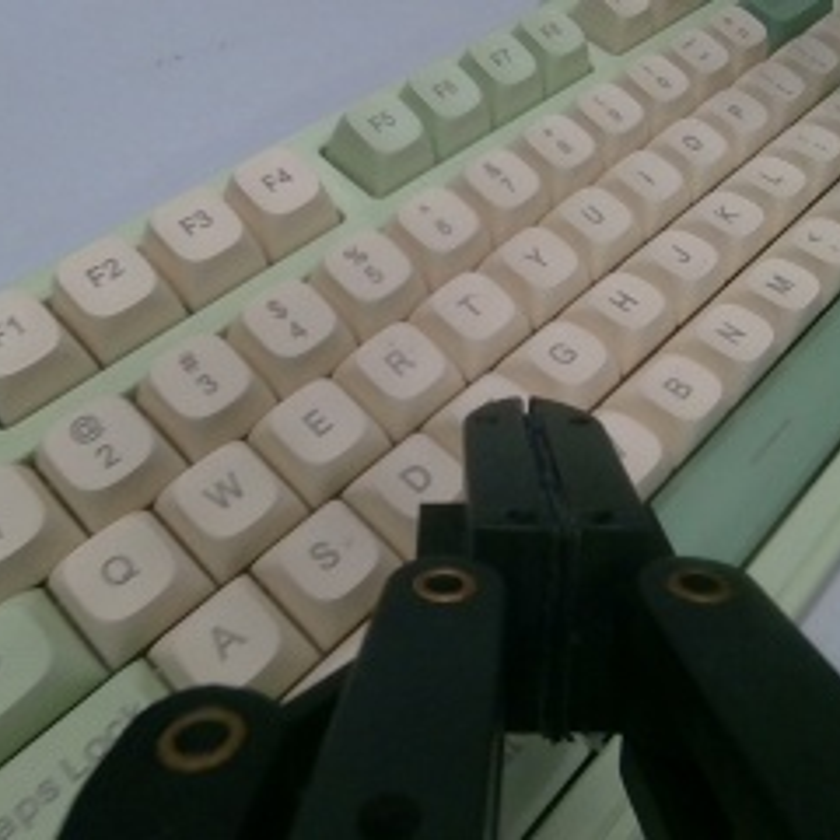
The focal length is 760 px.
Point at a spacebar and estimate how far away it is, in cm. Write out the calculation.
Position in the image: (726, 498)
Edges: (761, 384), (834, 449)
Size in pixels = √((834 − 761)² + (449 − 384)²) = 98 px
Physical size ≈ 1.7 cm
Distance from the camera = focal length × physical size / size in pixels = 760 × 1.7 / 98 = 13.2 cm
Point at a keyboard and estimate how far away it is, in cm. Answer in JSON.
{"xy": [698, 225], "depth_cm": 16.3}
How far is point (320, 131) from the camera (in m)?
0.170
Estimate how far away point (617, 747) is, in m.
0.093
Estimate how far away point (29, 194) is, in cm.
19.9
